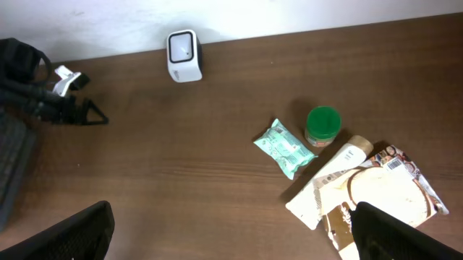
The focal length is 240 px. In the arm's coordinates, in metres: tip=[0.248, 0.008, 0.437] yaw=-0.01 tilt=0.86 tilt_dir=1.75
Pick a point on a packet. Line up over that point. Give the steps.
Packet: pixel (277, 143)
Going straight down, the gripper lands at: (275, 227)
Error right in the image ≈ 0.018 m
Error up in the image ≈ 0.174 m
Image right, in the arm's axes = (cos(yaw), sin(yaw)) = (cos(-0.01), sin(-0.01)) = (1.000, -0.010)
Image up, in the arm's axes = (-sin(yaw), cos(yaw)) = (0.010, 1.000)
Move = error right × image right + error up × image up = 0.018 × (1.000, -0.010) + 0.174 × (0.010, 1.000) = (0.020, 0.174) m
Target = tip + move = (0.248, 0.008) + (0.020, 0.174) = (0.268, 0.182) m
Length of the move = √(0.020² + 0.174²) = 0.175 m
Already lined up (within 0.02 m)? 0.175 ≥ 0.02, so no
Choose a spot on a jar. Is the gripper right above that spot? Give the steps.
Jar: pixel (323, 118)
Going straight down, the gripper lands at: (275, 227)
Error right in the image ≈ 0.115 m
Error up in the image ≈ 0.203 m
Image right, in the arm's axes = (cos(yaw), sin(yaw)) = (cos(-0.01), sin(-0.01)) = (1.000, -0.010)
Image up, in the arm's axes = (-sin(yaw), cos(yaw)) = (0.010, 1.000)
Move = error right × image right + error up × image up = 0.115 × (1.000, -0.010) + 0.203 × (0.010, 1.000) = (0.117, 0.202) m
Target = tip + move = (0.248, 0.008) + (0.117, 0.202) = (0.365, 0.210) m
Length of the move = √(0.117² + 0.202²) = 0.233 m
Lined up (within 0.02 m)? 0.233 ≥ 0.02, so no
